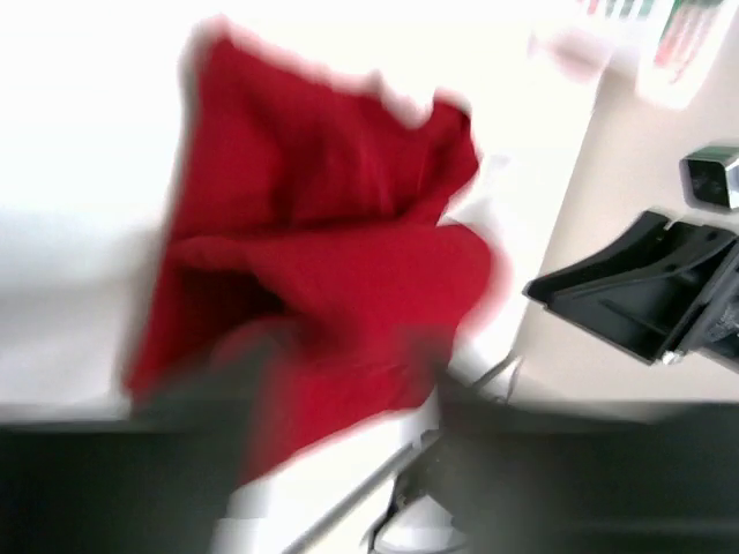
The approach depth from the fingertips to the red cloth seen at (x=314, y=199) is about 10.9 cm.
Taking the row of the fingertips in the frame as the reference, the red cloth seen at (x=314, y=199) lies above it.
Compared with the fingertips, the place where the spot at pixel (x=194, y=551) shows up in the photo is lower.
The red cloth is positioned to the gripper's left.
